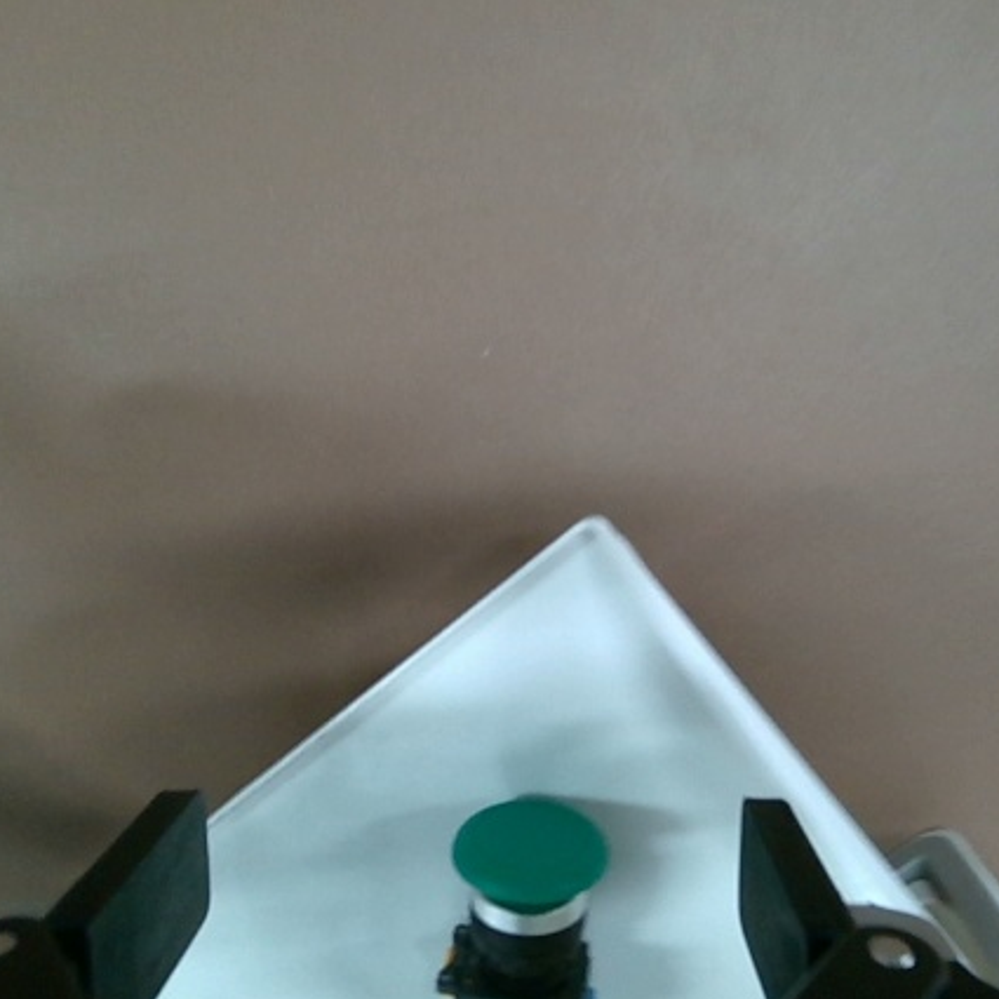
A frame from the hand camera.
For a two-finger grasp, how wide is the green button? 1.3 in
Can you tell how far the green button is from the camera? 8.8 in
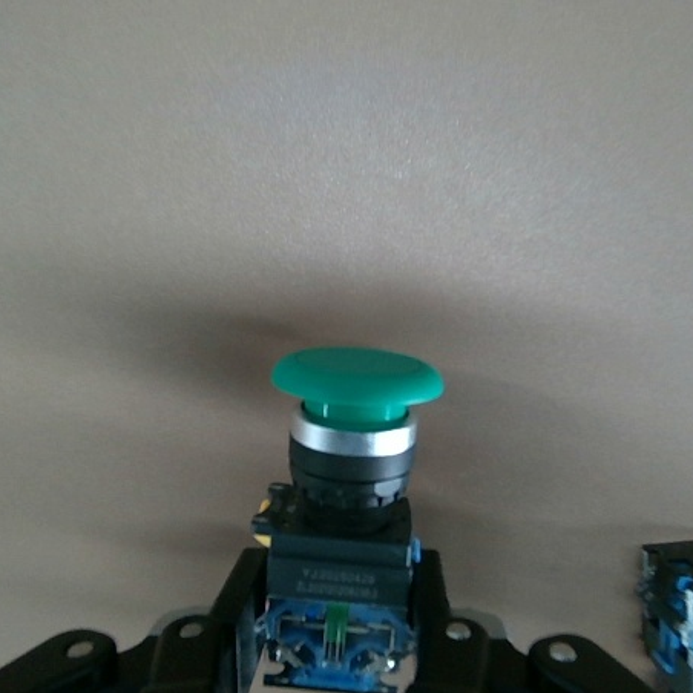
Can you tell how far the green button at column 364, row 390 is from the camera? 5.3 in
